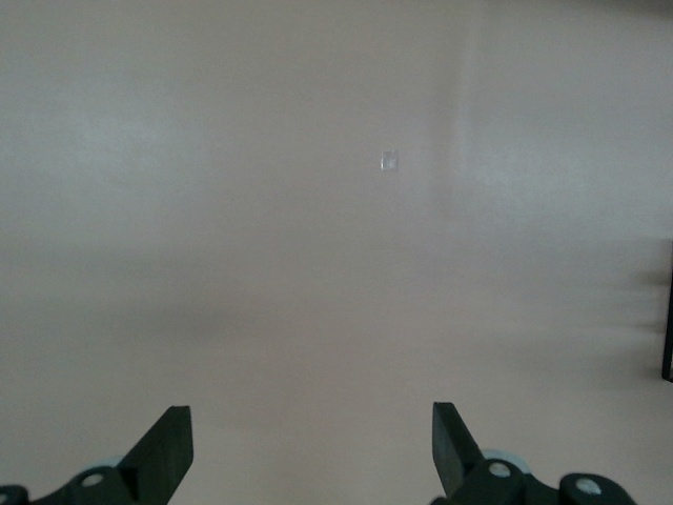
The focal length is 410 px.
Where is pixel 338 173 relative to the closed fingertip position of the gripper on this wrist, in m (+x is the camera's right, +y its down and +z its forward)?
(0.008, -0.185, 0.432)

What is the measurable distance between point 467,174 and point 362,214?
16.7 centimetres

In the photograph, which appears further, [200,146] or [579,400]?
[579,400]

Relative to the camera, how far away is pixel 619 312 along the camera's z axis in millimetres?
633

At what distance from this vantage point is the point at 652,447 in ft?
2.16

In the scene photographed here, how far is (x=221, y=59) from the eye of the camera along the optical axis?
572mm

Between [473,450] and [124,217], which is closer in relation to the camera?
[473,450]

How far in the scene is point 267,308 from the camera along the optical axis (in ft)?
2.02

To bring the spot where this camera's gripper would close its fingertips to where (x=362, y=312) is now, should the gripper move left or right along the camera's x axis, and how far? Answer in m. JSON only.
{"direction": "right", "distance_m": 0.044}

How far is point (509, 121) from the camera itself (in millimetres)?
595

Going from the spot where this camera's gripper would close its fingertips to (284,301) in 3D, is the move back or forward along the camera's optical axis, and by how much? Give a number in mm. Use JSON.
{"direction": "forward", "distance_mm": 451}

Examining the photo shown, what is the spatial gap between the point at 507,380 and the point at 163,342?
0.54 m

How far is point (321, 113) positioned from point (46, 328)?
520 millimetres

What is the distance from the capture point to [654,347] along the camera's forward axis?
641mm

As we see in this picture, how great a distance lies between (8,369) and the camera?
0.61 meters

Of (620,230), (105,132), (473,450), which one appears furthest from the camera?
(620,230)

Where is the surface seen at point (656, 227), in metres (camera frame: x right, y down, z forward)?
(0.486, -0.045, 0.620)

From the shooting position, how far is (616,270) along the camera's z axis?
62.6 centimetres

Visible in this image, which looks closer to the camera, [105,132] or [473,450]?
[473,450]

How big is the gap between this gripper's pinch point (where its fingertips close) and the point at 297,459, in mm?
547

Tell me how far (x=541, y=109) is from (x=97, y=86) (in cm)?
64.0

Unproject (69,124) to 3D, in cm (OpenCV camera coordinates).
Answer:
(-38.5, -18.9, 57.5)

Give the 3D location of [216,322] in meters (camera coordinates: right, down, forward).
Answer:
(-0.187, 0.099, 0.615)

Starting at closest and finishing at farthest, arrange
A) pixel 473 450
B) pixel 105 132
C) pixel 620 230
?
pixel 473 450 → pixel 105 132 → pixel 620 230

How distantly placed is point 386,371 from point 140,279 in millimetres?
398

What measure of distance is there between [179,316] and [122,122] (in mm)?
291

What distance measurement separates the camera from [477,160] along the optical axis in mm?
600
